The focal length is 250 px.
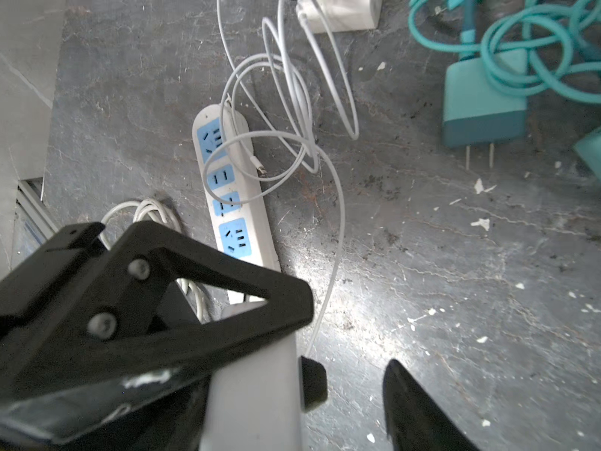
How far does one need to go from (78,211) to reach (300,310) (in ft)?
1.630

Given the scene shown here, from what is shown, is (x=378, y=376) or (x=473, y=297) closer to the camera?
(x=473, y=297)

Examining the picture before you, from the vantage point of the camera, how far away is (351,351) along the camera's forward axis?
23.2 cm

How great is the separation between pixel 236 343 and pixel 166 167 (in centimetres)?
29.3

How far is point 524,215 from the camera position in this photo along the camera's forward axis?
166mm

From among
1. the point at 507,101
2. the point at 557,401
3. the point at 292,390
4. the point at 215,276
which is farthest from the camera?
the point at 557,401

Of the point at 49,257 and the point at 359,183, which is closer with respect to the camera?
the point at 49,257

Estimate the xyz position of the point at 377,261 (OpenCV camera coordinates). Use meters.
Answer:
(0.065, 0.029, 0.213)

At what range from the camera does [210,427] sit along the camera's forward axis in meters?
0.077

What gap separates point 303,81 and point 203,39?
0.133 meters

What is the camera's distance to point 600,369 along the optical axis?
6.18 inches

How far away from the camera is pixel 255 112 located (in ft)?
0.823

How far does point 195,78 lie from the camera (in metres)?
0.281

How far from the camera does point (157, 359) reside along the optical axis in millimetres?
77

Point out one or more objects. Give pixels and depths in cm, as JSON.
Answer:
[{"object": "white charger", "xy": [252, 382], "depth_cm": 8.3}]

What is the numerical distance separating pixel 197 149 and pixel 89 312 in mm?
200

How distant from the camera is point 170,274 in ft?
0.365

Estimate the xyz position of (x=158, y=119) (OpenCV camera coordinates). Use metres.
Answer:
(-0.175, -0.123, 0.314)
